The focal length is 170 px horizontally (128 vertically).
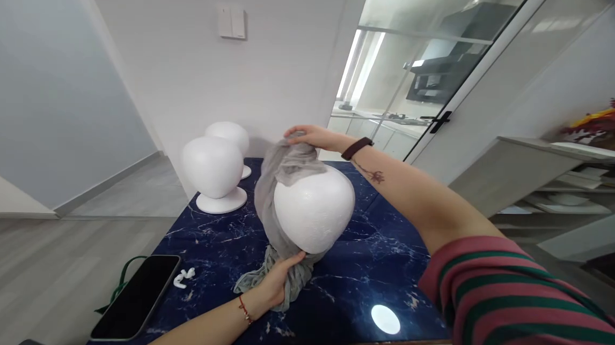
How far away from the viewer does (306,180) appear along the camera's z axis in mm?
286

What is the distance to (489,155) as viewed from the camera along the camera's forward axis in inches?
42.33

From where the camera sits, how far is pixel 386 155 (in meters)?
0.286

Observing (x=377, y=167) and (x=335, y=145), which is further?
(x=335, y=145)

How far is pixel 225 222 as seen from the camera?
462 millimetres

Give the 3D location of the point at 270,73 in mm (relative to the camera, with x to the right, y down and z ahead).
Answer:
(-199, -695, 862)

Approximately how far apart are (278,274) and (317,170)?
0.876ft

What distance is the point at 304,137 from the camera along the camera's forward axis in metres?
0.348

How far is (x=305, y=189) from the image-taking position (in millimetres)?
282

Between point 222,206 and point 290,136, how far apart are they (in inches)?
13.85

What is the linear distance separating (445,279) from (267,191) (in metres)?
0.316

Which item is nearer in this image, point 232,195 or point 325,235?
point 325,235

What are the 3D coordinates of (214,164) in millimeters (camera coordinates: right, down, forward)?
(-236, -27, 393)

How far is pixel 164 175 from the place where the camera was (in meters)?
1.642

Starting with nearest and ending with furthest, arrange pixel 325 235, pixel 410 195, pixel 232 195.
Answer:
pixel 410 195, pixel 325 235, pixel 232 195

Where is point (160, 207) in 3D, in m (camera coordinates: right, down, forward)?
(-1.285, 0.411, 1.293)

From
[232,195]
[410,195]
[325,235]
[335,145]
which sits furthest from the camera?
[232,195]

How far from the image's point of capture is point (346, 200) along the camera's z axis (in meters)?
0.294

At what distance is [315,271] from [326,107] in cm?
77.0

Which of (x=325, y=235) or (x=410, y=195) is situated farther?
(x=325, y=235)

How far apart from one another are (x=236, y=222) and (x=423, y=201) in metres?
0.449

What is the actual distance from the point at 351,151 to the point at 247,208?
40.3 centimetres

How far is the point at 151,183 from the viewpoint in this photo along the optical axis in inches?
61.70
